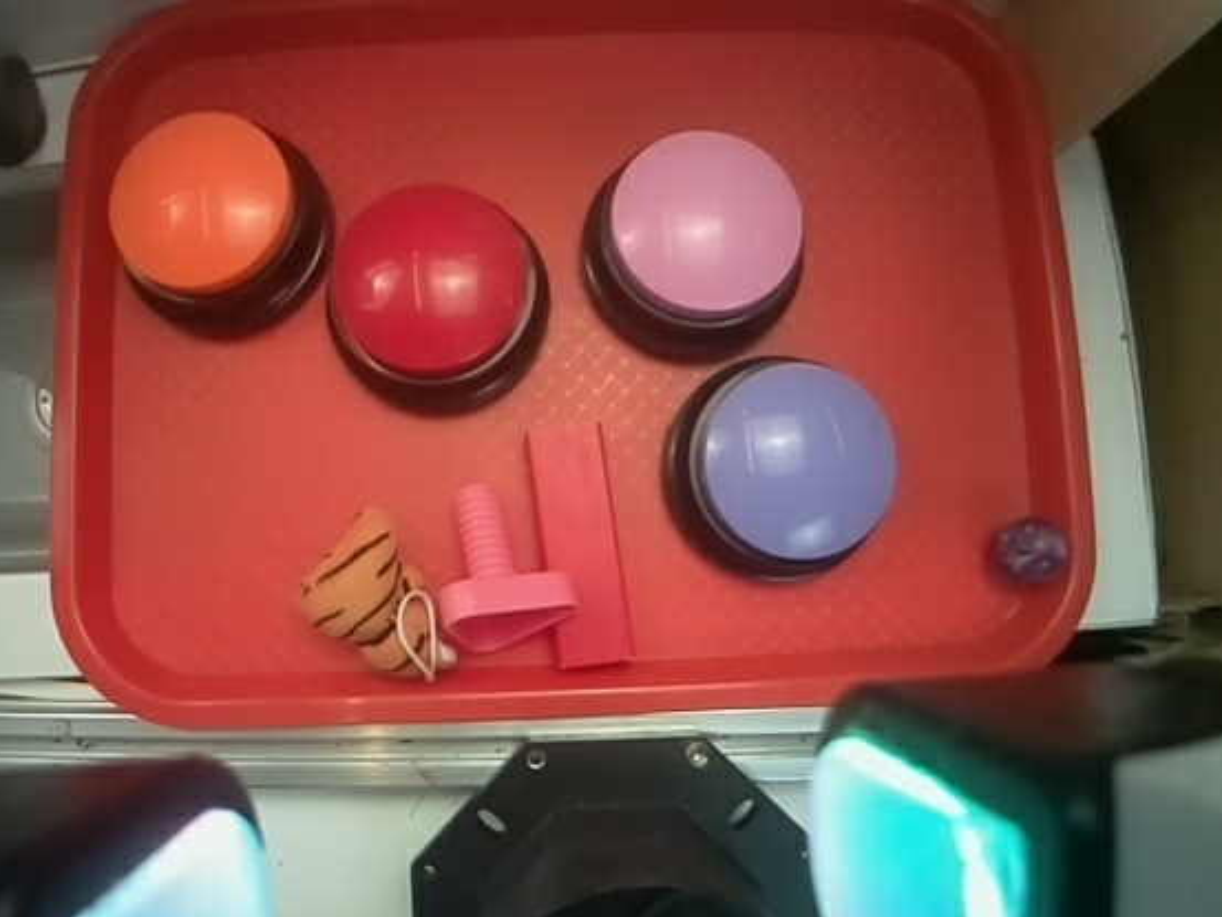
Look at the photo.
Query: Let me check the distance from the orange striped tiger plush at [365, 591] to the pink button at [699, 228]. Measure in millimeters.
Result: 170
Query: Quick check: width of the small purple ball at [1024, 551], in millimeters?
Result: 28
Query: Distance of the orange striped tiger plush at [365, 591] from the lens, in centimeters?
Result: 24.2
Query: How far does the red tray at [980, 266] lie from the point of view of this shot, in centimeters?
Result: 29.3
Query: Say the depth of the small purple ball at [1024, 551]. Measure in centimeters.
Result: 27.6
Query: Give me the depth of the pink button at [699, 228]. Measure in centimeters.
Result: 25.3
